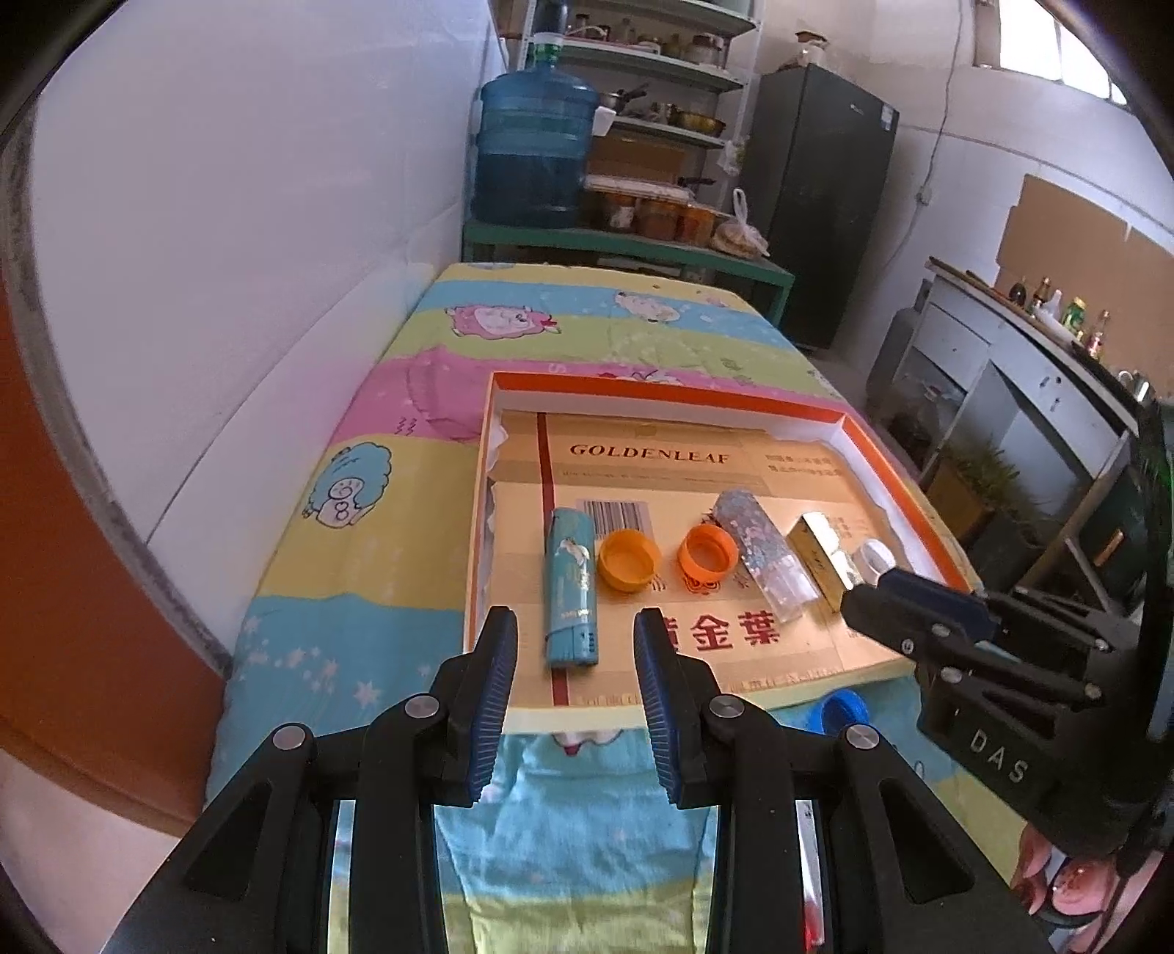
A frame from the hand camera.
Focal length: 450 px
> distance the small gold box at x=813, y=538 and the shallow orange-rimmed box at x=772, y=664
about 8.4 cm
> How wide is the teal lighter from the gripper's point of view?
about 2.2 cm
> From the teal lighter at x=572, y=643, how far is the dark fridge at x=825, y=166?
about 224.1 cm
